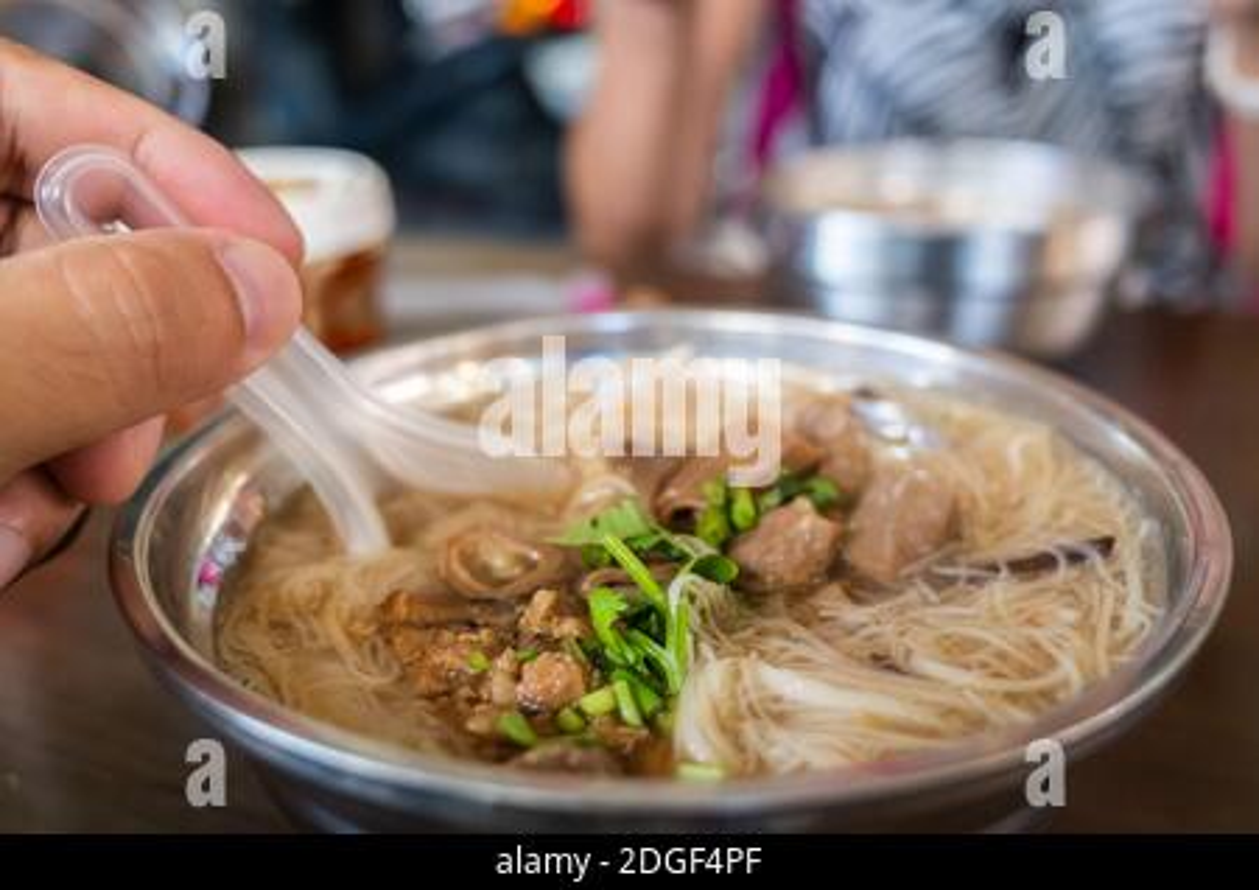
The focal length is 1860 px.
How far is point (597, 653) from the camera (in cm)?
26.0
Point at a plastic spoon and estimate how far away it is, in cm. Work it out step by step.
Pixel: (300, 382)
Edges: (48, 169), (546, 493)
Apparent span = √((546 - 48)² + (493 - 169)²) = 594 px
True span ≈ 9.5 cm
Depth = focal length · true span / apparent span = 1860 · 9.5 / 594 = 29.7 cm
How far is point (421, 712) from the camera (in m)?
0.255
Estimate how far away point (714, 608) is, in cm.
27.2
